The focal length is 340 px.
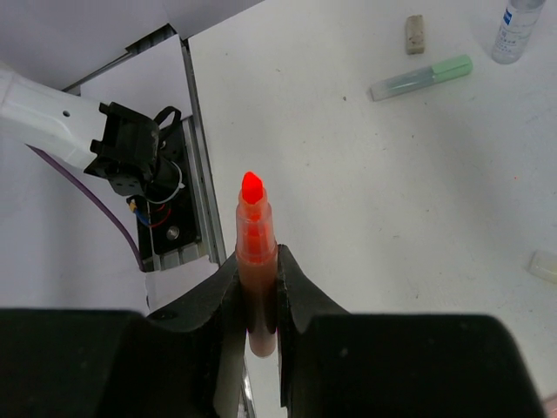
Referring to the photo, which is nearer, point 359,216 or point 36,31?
point 359,216

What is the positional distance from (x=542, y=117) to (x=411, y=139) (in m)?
0.136

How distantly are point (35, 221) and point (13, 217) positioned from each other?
0.194 ft

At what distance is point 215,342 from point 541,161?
16.41 inches

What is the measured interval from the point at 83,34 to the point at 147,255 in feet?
1.373

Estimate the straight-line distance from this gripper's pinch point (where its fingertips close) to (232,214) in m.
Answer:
0.311

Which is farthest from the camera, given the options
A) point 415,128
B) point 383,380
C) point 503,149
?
point 415,128

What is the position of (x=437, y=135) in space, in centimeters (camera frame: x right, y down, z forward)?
(18.7, -9.2, 39.9)

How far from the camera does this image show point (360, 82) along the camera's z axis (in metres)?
0.456

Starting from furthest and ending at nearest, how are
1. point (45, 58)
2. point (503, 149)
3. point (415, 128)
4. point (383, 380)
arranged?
1. point (45, 58)
2. point (415, 128)
3. point (503, 149)
4. point (383, 380)

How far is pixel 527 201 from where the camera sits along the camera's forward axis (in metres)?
0.347

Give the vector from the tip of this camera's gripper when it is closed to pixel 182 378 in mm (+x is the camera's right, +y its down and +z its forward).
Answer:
(-9, 10, -95)

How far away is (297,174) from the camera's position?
0.442 meters

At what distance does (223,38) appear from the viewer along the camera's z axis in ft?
1.870

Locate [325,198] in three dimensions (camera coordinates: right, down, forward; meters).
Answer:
(0.058, -0.018, 0.419)

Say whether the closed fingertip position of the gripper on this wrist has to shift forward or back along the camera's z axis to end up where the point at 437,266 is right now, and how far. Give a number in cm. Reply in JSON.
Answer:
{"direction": "forward", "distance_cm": 20.6}

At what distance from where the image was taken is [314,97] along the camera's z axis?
47.2cm

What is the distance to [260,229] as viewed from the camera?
0.082 m

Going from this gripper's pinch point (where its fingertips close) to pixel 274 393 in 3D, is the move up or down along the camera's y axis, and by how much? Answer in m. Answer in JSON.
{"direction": "down", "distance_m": 0.177}

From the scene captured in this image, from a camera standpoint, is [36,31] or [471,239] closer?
[471,239]

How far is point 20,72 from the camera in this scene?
2.033ft

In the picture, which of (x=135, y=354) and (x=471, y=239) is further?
(x=471, y=239)

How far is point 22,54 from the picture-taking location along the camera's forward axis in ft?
1.926

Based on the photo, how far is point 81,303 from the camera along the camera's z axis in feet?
1.623

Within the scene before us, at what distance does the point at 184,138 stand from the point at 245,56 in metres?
0.164

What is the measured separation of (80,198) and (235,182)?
288mm

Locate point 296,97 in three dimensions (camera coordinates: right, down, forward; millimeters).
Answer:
(25, -164, 482)
